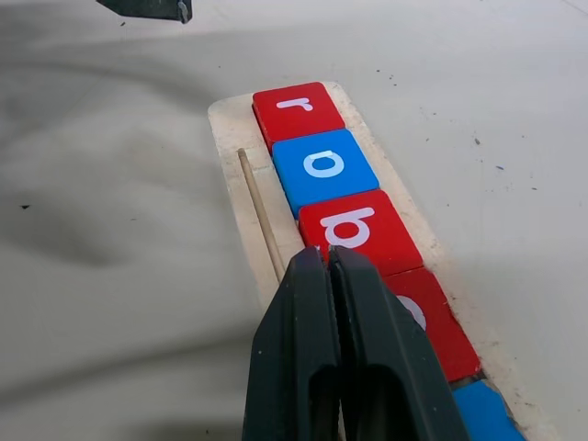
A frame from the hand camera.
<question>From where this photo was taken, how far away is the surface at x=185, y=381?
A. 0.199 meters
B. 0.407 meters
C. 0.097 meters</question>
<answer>C</answer>
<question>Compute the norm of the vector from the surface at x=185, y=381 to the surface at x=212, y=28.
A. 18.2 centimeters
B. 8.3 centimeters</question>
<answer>A</answer>
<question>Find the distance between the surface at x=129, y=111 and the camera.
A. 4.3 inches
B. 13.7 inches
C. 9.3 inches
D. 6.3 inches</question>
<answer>D</answer>
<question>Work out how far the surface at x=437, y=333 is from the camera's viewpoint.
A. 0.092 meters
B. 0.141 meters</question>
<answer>A</answer>
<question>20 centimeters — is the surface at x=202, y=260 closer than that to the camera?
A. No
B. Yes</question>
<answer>B</answer>
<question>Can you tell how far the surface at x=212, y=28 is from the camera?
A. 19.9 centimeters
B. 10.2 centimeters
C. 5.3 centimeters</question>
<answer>A</answer>
